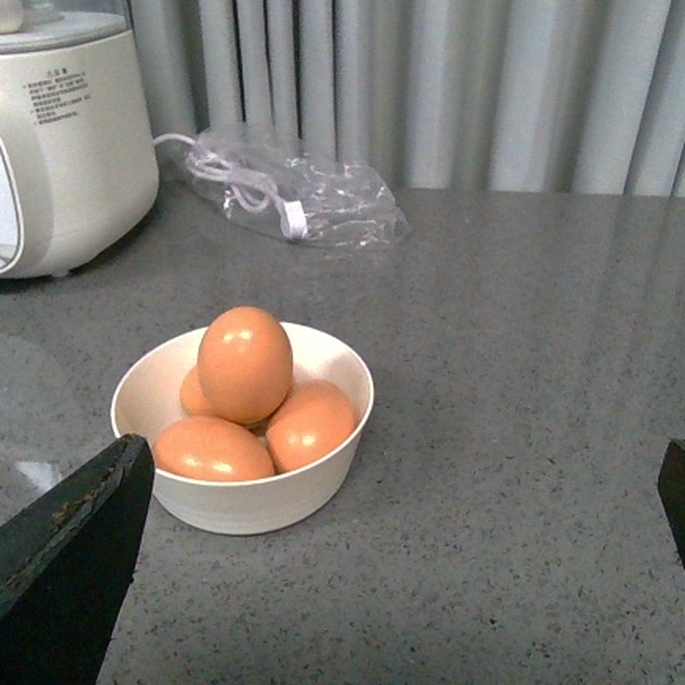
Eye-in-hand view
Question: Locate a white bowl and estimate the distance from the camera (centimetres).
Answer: x=296, y=488, 25 centimetres

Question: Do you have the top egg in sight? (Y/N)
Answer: Y.

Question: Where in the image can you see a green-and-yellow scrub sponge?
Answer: Green-and-yellow scrub sponge not visible.

